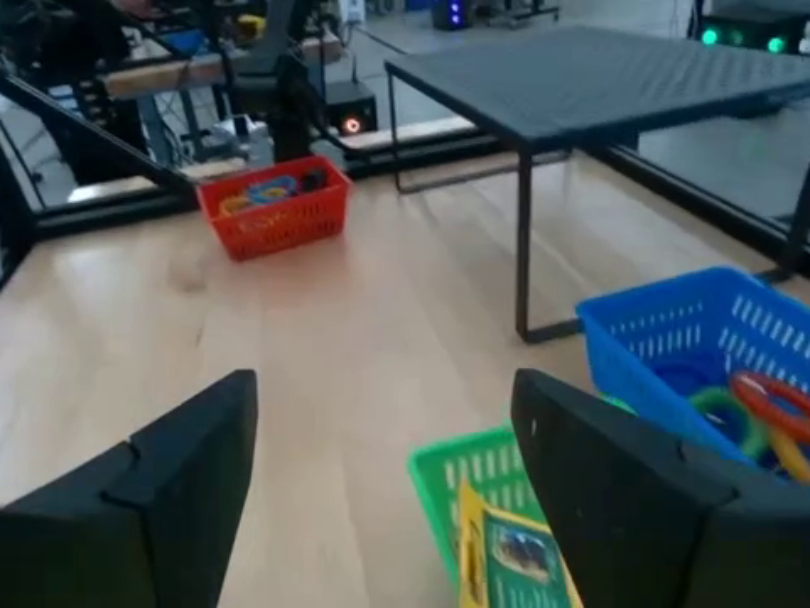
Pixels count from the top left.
### Determine whether the red basket at column 284, row 225 is narrower than 260mm.
Yes.

### Guess how far the green basket at column 480, row 456 is from the lens.
Approx. 268mm.

